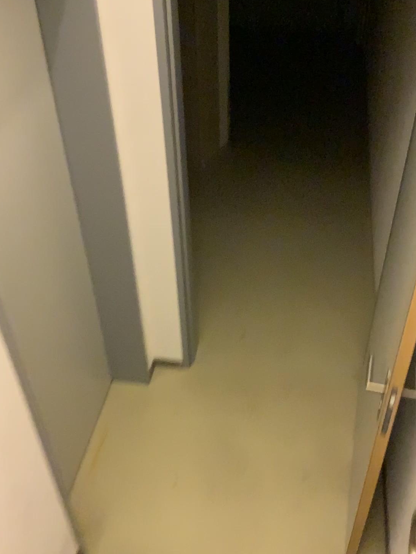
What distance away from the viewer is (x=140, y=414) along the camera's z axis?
3.04m

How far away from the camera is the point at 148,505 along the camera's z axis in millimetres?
2636

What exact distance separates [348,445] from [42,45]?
6.91 feet

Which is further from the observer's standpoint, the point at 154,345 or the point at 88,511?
the point at 154,345

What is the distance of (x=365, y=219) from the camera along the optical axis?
4.24 m

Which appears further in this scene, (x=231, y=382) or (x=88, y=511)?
(x=231, y=382)

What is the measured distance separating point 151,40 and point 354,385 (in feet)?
6.36

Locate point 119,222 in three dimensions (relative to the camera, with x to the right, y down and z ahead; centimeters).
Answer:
(-36, -22, 254)

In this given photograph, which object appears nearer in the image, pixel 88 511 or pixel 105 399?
pixel 88 511

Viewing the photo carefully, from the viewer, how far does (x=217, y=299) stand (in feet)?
12.0

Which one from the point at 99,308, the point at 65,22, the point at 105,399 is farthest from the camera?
the point at 105,399

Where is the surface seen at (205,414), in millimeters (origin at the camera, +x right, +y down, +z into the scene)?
(-11, 682, 3029)

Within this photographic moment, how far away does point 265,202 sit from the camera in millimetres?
4473

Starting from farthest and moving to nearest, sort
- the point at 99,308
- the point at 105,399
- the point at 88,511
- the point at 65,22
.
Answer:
the point at 105,399 → the point at 99,308 → the point at 88,511 → the point at 65,22

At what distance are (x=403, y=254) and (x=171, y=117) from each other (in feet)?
3.83

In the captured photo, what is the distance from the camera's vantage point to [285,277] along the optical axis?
3.81 m

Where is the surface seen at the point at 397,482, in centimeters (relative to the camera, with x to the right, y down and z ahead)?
(70, 76, 223)

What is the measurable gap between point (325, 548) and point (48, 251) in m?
1.63

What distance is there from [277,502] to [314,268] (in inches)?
65.1

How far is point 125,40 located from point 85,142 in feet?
1.31

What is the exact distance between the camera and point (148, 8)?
209 cm

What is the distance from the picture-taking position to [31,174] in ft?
6.88

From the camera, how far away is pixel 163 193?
103 inches
